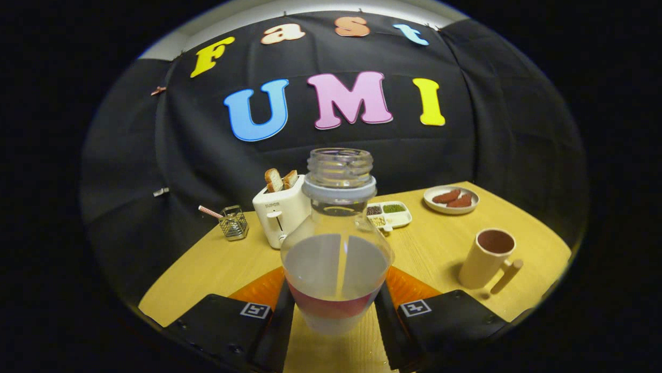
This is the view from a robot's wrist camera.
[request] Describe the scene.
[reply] A robot gripper's fingers are around a clear, open bottle above a light wooden table. On the table are a white toaster with bread in it, a mug, a small wire holder and some dishes of food. Colorful letters hang on a black curtain behind it.
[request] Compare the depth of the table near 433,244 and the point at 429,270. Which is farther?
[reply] Looks like the table near 433,244.
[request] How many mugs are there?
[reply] One mug.
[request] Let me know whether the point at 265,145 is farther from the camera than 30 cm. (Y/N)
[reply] Y
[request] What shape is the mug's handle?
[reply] The mug's handle is roughly L-shaped, like a short bar sticking out from its side.
